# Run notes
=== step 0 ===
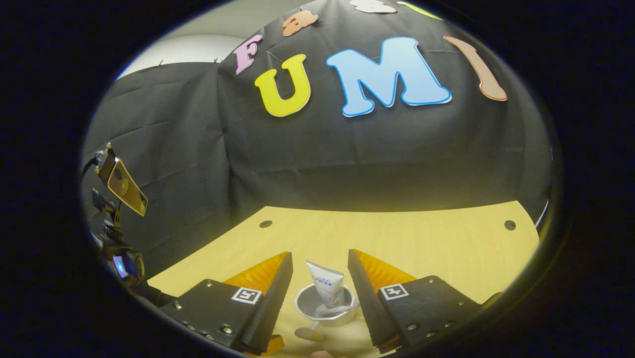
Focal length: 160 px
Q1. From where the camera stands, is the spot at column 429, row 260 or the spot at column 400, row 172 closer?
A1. The spot at column 429, row 260.

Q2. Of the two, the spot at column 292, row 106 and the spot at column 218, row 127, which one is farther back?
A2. The spot at column 218, row 127 is more distant.

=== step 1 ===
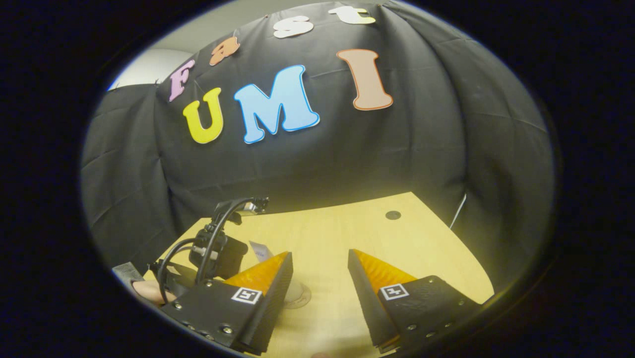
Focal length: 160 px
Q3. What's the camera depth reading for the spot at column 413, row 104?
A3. Somewhere near 45.4 cm.

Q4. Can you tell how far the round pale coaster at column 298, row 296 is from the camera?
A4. Roughly 27.6 cm from the viewpoint.

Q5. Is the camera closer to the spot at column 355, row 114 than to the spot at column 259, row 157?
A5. yep

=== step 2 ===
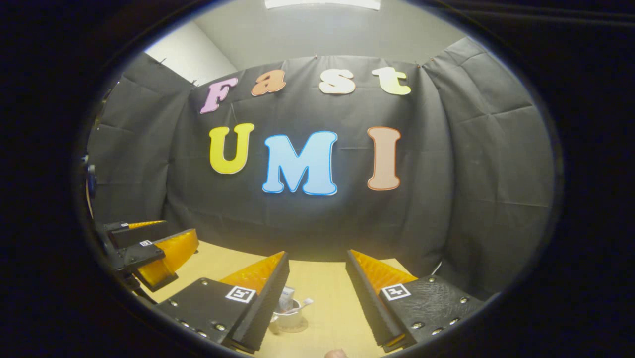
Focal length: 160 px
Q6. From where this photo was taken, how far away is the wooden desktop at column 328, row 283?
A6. Depth: 50.7 cm.

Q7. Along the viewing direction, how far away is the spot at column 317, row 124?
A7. Looks like 75.0 cm.

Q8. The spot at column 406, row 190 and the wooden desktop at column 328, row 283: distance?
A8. I'd say 56.2 cm.

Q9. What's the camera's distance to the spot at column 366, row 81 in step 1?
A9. I'd estimate 45.1 cm.

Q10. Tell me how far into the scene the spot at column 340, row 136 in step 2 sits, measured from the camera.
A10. 71.9 cm, roughly.

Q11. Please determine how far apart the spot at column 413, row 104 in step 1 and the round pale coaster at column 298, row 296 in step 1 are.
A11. Just about 77.4 cm.

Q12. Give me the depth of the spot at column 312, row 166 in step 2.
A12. Close to 71.4 cm.

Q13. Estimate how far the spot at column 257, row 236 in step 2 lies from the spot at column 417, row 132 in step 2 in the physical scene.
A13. roughly 103.3 cm

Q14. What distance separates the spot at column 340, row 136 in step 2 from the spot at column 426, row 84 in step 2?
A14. Roughly 79.1 cm in a straight line.

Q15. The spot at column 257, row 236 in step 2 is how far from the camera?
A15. Its depth is about 75.1 cm.

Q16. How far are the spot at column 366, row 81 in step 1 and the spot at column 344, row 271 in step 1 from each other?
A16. Around 69.4 cm.

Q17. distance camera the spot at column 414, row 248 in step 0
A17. Maybe 30.5 cm.

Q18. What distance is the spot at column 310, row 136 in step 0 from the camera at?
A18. I'd say 61.8 cm.

